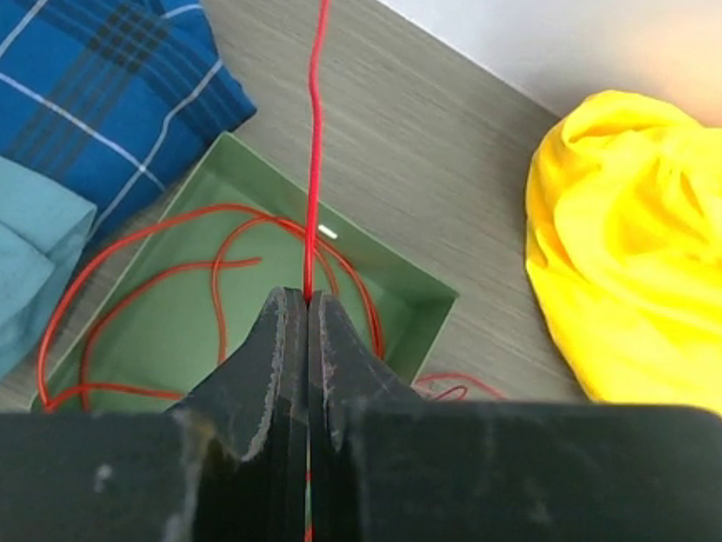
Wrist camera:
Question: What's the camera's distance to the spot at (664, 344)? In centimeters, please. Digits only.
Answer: 50

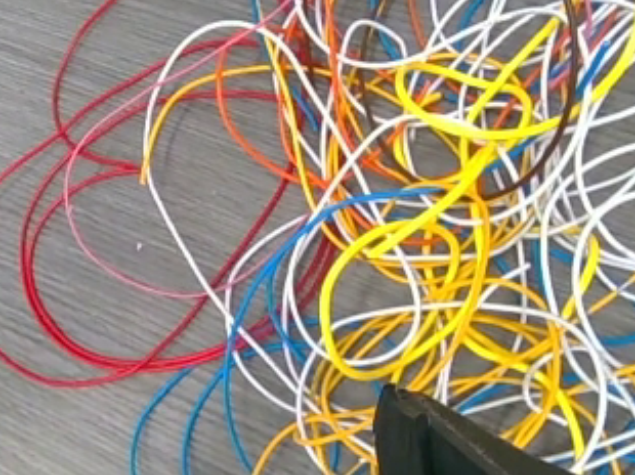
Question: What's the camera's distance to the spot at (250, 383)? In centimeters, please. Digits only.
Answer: 29

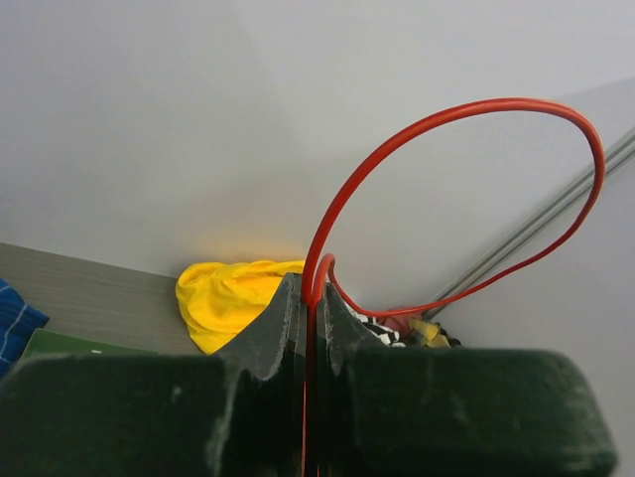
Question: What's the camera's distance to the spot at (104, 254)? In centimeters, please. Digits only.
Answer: 77

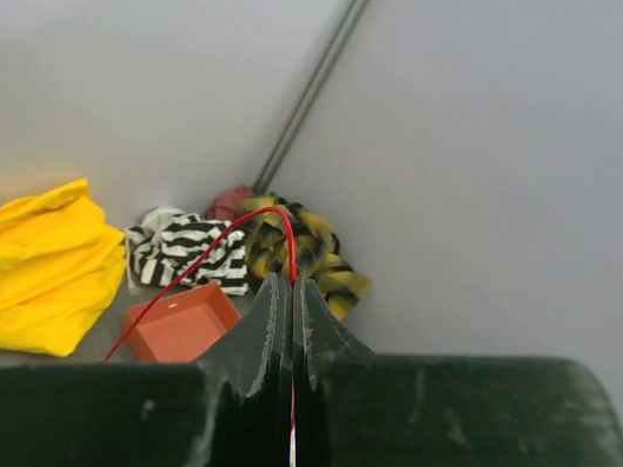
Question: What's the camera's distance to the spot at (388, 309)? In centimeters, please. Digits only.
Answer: 95

